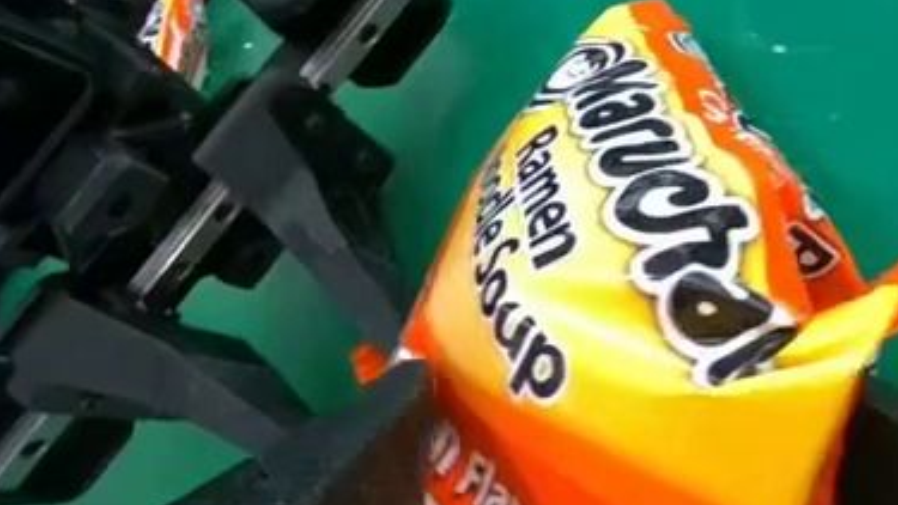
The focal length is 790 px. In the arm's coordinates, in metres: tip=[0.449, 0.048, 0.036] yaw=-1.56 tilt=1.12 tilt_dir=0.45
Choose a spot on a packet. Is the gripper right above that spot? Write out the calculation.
Packet: at (640, 324)
Spot straight below the gripper: (637, 406)
Offset right in the image ≈ 0.014 m
Offset up in the image ≈ 0.001 m
Image right, in the arm's axes = (cos(yaw), sin(yaw)) = (cos(-1.56), sin(-1.56)) = (0.011, -1.000)
Image up, in the arm's axes = (-sin(yaw), cos(yaw)) = (1.000, 0.011)
Move = offset right × image right + offset up × image up = 0.014 × (0.011, -1.000) + 0.001 × (1.000, 0.011) = (0.001, -0.014) m
Goal = tip + move = (0.449, 0.048) + (0.001, -0.014) = (0.450, 0.034) m
Distance to move = √(0.001² + (-0.014)²) = 0.014 m
Lined up (within 0.02 m)? 0.014 < 0.02, so yes
